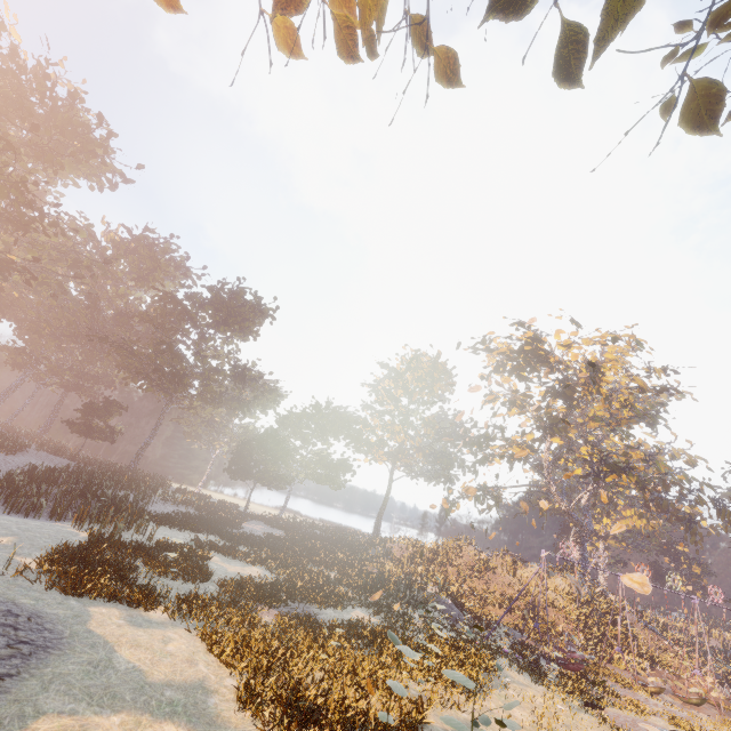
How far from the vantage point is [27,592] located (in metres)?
9.75

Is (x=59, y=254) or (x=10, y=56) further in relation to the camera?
(x=59, y=254)

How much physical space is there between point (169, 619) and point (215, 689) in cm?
375

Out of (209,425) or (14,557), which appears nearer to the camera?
(14,557)

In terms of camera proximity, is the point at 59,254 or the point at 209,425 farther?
the point at 209,425

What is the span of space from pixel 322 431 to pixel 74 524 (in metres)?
40.4

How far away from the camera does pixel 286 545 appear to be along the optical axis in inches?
1094

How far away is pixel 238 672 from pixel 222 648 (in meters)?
0.88

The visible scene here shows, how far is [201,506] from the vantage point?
1345 inches

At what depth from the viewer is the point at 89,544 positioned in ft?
47.2

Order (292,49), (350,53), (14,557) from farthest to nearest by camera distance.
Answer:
(14,557)
(292,49)
(350,53)

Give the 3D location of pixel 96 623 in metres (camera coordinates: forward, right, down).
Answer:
(9.30, -6.85, 6.56)

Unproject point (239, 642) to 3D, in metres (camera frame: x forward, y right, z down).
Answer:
(10.05, -3.47, 7.62)

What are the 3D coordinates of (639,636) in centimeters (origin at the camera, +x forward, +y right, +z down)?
(3106, 2325, 2305)

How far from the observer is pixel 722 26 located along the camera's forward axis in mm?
4523

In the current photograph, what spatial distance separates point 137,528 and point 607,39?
23959 millimetres

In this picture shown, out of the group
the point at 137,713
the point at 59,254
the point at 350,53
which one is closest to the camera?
the point at 350,53

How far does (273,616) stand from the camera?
45.4 ft

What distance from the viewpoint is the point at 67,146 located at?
3712cm

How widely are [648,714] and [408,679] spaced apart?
1758 cm

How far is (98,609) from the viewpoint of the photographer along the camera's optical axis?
33.0 feet

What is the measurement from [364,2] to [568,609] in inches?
1605

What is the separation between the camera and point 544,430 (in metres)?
35.1
